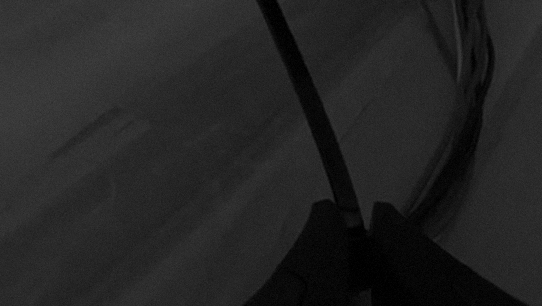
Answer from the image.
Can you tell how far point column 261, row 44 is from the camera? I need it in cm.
Roughly 17 centimetres from the viewpoint.
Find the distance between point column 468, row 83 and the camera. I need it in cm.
Close to 14 centimetres.
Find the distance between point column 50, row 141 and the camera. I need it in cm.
It's about 14 centimetres away.
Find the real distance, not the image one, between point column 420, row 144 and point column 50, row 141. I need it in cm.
Somewhere around 10 centimetres.
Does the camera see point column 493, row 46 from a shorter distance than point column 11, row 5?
Yes.
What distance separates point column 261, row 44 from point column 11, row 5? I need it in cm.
The distance is about 10 centimetres.
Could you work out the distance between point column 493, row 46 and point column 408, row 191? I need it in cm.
They're about 7 centimetres apart.
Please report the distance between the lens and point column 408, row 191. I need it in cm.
Point column 408, row 191 sits about 12 centimetres away.
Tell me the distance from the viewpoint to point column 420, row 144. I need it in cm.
It's roughly 13 centimetres from the lens.
